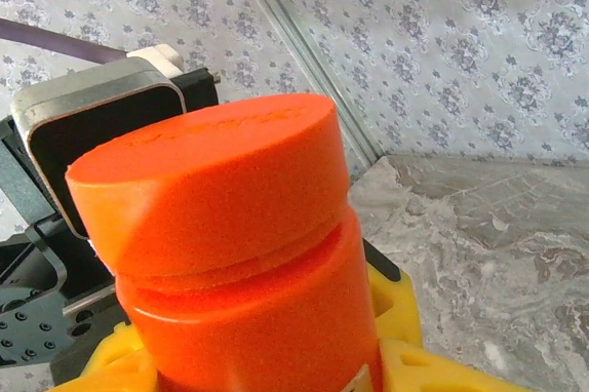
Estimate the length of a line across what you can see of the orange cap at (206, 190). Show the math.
Actual size: about 4.3 cm
Endpoints: (82, 218), (344, 160)
Size in pixels = sqrt((344 - 82)^2 + (218 - 160)^2) = 268 px
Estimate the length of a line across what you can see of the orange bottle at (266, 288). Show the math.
Actual size: about 4.3 cm
Endpoints: (129, 316), (365, 268)
Size in pixels = sqrt((365 - 129)^2 + (316 - 268)^2) = 241 px
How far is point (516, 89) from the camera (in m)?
0.489
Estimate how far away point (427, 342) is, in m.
0.428
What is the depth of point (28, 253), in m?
0.224
